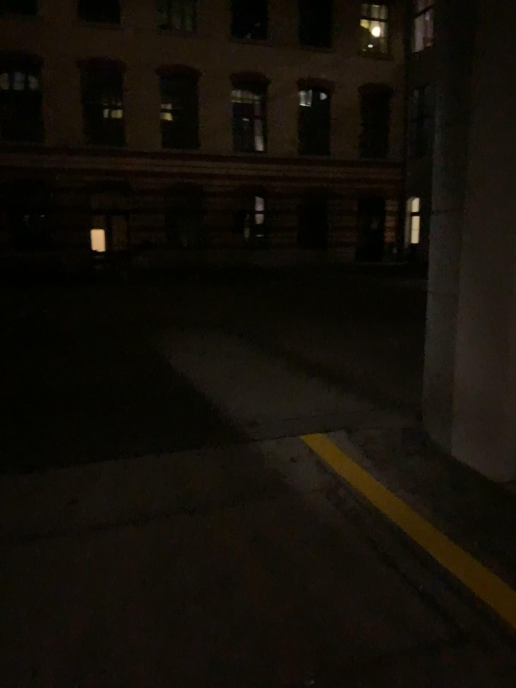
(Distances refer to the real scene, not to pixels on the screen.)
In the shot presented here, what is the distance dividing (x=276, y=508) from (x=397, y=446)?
43.0 inches

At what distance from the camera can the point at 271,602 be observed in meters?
2.20

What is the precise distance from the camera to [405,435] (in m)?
3.79

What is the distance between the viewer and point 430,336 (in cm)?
370

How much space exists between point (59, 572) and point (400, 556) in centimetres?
144

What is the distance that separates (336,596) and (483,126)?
241cm

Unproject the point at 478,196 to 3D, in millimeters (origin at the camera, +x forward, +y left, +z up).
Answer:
(3068, -1181, 748)

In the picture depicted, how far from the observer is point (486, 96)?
298 centimetres

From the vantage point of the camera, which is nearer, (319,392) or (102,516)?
(102,516)

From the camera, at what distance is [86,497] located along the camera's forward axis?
3.00 m

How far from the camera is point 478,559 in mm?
2438

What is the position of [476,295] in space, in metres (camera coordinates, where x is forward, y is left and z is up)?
(3.13, -1.19, 0.22)

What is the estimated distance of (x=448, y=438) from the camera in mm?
3559

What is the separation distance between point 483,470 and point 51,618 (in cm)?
229

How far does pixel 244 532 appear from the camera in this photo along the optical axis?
2676mm

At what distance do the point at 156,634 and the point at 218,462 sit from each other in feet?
4.76

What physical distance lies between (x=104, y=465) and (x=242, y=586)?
4.61 ft

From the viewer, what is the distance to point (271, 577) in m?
2.35

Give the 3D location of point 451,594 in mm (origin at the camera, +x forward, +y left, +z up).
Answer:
(2256, -763, -1010)
